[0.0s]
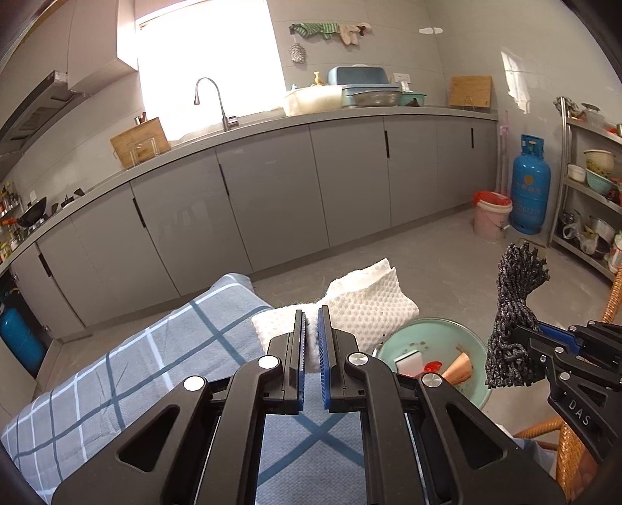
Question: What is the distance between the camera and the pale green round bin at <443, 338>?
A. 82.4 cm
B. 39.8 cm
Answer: B. 39.8 cm

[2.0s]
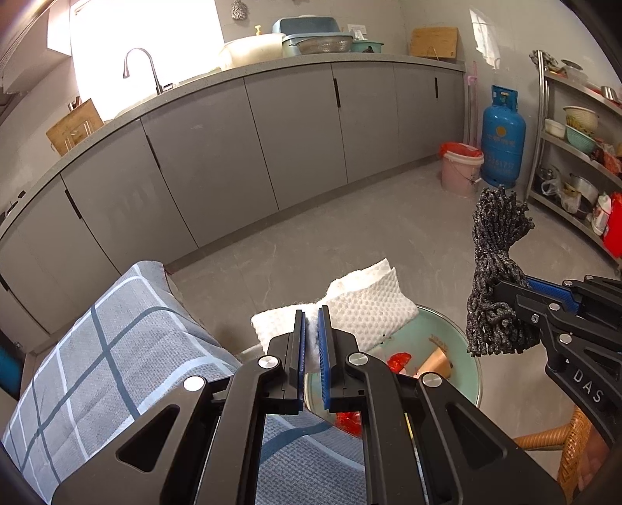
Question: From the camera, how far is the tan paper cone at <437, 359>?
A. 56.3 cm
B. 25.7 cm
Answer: B. 25.7 cm

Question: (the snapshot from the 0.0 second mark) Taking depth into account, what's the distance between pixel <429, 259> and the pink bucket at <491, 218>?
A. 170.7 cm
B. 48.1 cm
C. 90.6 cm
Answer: B. 48.1 cm

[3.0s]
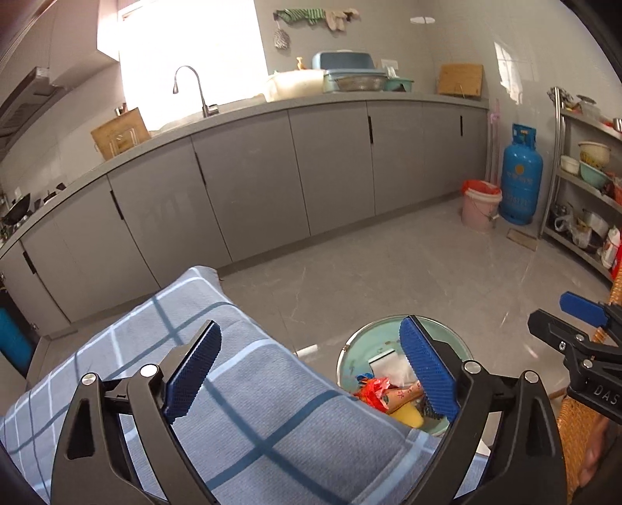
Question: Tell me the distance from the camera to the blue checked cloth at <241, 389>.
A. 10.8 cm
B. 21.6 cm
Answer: B. 21.6 cm

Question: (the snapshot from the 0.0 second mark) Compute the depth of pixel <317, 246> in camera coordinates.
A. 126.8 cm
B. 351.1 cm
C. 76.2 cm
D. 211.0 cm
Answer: A. 126.8 cm

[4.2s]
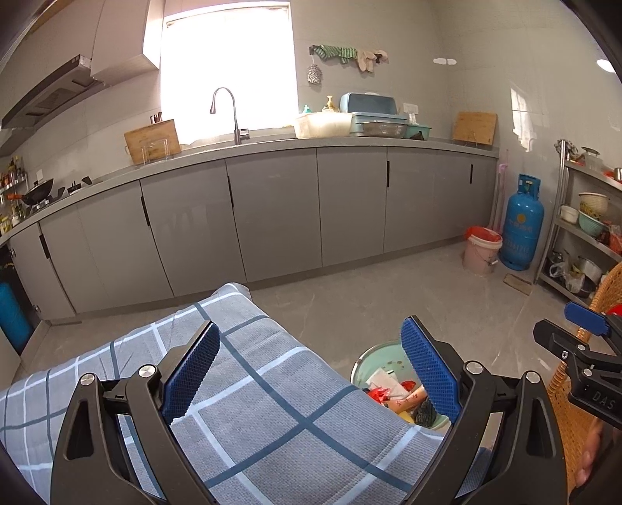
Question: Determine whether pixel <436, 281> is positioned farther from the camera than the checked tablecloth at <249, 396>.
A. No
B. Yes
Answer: B. Yes

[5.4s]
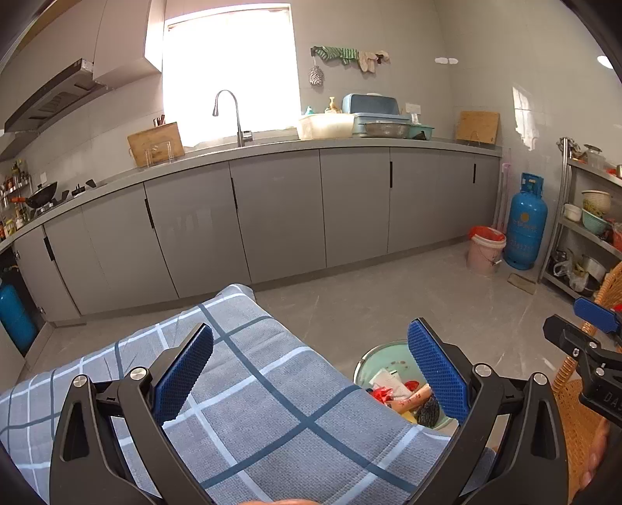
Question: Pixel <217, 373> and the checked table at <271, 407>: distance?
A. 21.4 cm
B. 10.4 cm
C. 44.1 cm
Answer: B. 10.4 cm

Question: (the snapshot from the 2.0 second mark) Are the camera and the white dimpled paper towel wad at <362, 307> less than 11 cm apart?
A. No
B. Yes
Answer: A. No

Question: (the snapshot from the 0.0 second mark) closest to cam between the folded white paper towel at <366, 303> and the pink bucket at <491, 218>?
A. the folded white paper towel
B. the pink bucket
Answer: A. the folded white paper towel

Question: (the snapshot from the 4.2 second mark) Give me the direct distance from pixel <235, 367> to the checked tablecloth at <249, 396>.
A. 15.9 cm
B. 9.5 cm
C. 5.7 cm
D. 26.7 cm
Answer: C. 5.7 cm

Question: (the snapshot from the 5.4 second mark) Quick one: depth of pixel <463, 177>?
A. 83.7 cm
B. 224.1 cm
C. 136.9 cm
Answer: C. 136.9 cm

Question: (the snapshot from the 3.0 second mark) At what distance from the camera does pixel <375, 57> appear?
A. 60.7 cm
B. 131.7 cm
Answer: B. 131.7 cm

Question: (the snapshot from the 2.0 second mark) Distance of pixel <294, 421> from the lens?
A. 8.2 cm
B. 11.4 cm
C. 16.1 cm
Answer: C. 16.1 cm

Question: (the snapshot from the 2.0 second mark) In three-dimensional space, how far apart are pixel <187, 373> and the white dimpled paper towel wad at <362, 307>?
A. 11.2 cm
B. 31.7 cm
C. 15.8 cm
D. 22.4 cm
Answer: C. 15.8 cm

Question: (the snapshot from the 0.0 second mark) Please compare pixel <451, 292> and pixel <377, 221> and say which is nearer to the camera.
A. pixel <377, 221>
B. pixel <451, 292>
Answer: B. pixel <451, 292>

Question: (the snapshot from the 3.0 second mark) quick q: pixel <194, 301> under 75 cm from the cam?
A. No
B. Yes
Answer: B. Yes

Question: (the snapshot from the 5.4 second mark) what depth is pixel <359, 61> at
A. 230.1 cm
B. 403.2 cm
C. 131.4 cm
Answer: C. 131.4 cm

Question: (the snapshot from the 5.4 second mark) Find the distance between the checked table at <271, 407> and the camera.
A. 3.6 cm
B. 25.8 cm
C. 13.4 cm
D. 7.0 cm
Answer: B. 25.8 cm

